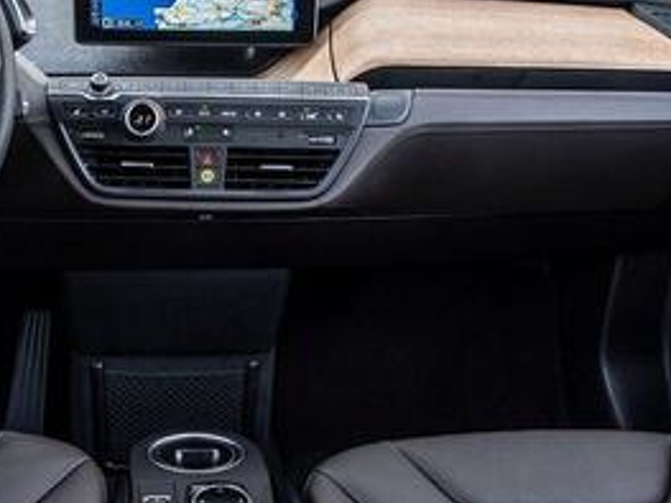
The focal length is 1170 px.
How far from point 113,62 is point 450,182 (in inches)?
22.1

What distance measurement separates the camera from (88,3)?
1.73m

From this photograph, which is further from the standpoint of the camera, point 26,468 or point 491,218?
point 491,218

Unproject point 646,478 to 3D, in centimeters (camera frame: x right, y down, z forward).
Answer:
(37, 27, 145)

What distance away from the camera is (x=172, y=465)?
169 cm

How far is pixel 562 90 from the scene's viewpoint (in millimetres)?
1837

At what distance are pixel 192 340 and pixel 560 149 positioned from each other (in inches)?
26.4

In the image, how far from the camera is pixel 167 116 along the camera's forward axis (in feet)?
5.35

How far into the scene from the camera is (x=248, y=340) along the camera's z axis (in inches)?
79.1

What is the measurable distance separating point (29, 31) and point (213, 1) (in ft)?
1.24

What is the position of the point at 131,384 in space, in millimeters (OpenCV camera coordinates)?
(-347, 226, 1964)

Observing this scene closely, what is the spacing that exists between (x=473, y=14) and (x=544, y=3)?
159 millimetres

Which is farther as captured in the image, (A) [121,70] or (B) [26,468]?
(A) [121,70]

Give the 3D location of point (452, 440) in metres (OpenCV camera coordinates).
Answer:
(0.15, 0.24, 1.51)

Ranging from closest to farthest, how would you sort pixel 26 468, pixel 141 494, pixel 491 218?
pixel 26 468 < pixel 141 494 < pixel 491 218

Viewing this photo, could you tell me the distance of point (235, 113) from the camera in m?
1.65

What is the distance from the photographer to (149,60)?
6.05ft

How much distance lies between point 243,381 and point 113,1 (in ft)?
2.25

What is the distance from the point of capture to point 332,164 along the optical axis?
5.66 ft

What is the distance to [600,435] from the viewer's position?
153cm

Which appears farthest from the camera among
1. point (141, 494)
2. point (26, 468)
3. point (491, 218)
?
point (491, 218)

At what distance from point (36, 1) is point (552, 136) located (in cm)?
86
